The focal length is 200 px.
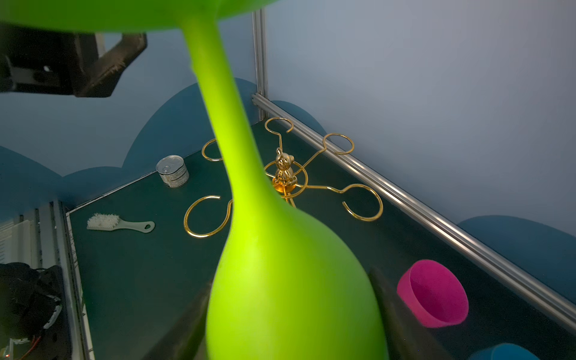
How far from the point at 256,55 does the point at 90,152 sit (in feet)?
1.982

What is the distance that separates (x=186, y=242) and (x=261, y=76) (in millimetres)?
621

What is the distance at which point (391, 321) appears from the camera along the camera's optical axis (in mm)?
70

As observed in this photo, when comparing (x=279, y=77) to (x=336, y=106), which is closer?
(x=336, y=106)

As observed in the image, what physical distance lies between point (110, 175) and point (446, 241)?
1.013m

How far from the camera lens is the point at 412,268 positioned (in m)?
0.337

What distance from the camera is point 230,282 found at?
6.3 cm

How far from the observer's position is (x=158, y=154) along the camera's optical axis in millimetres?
719

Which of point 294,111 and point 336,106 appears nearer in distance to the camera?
point 336,106

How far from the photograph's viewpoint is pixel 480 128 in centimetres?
39.6

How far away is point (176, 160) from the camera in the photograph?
0.628 meters

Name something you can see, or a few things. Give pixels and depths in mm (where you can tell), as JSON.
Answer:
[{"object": "pink glass", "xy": [433, 294]}, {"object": "small tin can", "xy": [172, 170], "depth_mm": 602}, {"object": "small gold bear", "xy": [283, 168], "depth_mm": 264}]

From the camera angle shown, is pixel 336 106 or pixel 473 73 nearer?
pixel 473 73

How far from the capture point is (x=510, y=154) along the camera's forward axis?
1.247ft

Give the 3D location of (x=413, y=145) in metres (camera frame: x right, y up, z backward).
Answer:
(0.311, 0.045, -0.509)

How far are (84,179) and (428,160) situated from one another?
97.1 centimetres

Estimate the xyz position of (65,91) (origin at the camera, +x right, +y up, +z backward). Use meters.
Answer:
(-0.158, 0.048, -0.141)

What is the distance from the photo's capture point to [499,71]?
34.3cm
